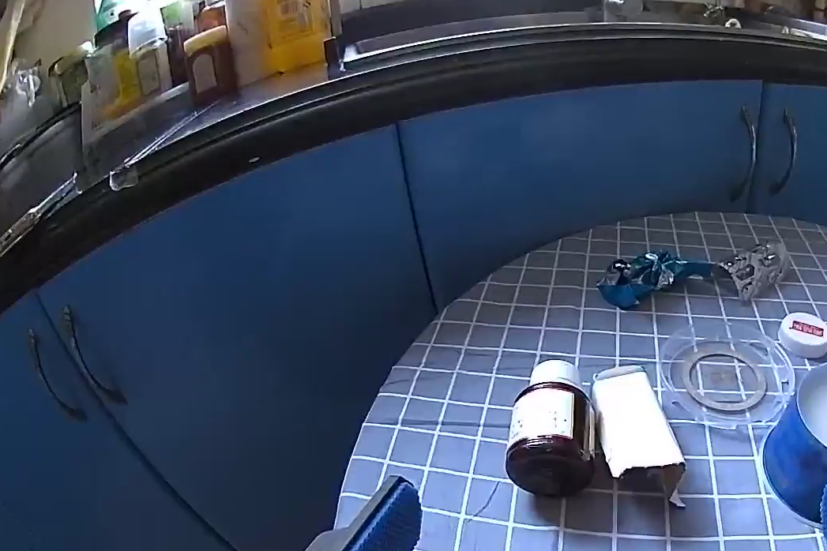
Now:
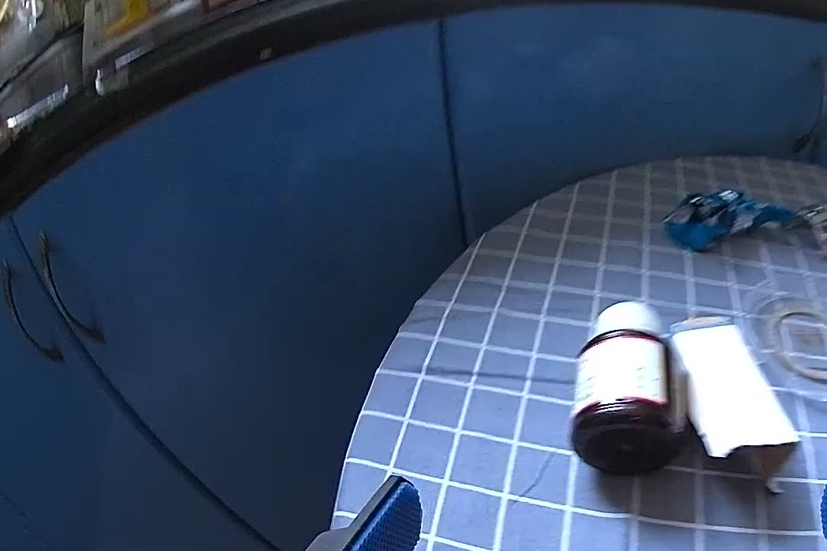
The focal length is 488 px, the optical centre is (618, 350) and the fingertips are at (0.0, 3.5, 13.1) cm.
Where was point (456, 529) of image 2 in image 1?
[426, 542]
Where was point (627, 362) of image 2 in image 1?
[546, 408]
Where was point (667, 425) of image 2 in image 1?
[579, 455]
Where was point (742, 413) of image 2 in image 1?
[639, 443]
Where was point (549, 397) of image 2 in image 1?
[497, 439]
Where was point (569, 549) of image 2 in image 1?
out of view
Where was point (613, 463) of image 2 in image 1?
[541, 487]
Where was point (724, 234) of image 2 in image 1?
[650, 291]
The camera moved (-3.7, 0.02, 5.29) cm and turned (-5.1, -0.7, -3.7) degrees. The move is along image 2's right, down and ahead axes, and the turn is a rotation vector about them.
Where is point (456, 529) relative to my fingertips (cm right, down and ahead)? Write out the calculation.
Same point in image 1: (426, 542)
Lens distortion: too large to triangulate
Depth ≈ 17.6 cm
Right of the camera ≈ -6.4 cm
Down from the camera ≈ 7.0 cm
From the fingertips = (right, down, depth) − fingertips = (-6.4, 7.0, 17.6) − (0.0, 3.5, 13.1) = (-6.4, 3.5, 4.5) cm
If I closed now, would that point be between the fingertips? no
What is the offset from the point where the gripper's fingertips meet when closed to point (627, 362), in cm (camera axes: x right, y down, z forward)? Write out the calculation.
Same point in image 1: (546, 408)
Lens distortion: small
With the camera's turn undone = (546, 408) rotated by (5.1, 0.7, 3.7) degrees = (550, 360)
Parallax in x = 550 − 627 = -77 px
Pixels from centre = 550 − 618 = -68 px
Depth = (focal length × move right − pixels from centre × move ahead) ÷ parallax = (488 × (-3.7) − (-68) × 5.29) ÷ (-77) = (-1805.6 − (-359.72)) ÷ (-77) = -1445.88 ÷ (-77) = 18.8 cm
Right of the camera = (x − centre x) × depth ÷ focal length = (627 − 618) × 18.8 ÷ 488 = 0.3 cm
Down from the camera = (y − centre y) × depth ÷ focal length = (362 − 350) × 18.8 ÷ 488 = 0.5 cm
From the fingertips = (right, down, depth) − fingertips = (0.3, 0.5, 18.8) − (0.0, 3.5, 13.1) = (0.3, -3.0, 5.7) cm
If I closed now, would that point be between the fingertips? no
